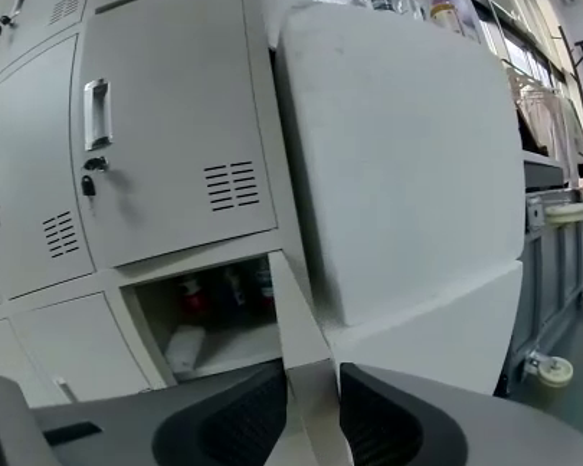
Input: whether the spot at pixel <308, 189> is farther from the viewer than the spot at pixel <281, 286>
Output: yes
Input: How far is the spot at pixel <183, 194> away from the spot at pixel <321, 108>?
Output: approximately 215 mm
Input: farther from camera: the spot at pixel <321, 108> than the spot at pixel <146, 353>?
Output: no
